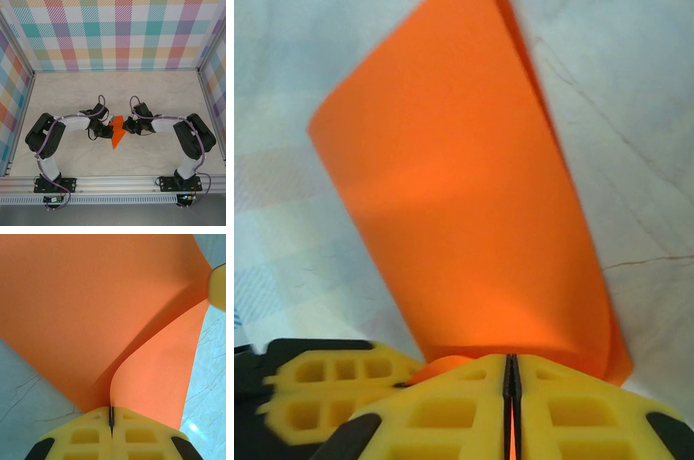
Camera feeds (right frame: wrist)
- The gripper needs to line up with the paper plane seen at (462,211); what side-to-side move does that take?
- Relative to the jaws, the side-to-side position of the paper plane seen at (462,211) is 1.5 cm left.
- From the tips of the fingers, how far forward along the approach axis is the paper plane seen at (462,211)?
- Depth-wise, along the approach, the paper plane seen at (462,211) lies in front of the fingers by 3.8 cm.
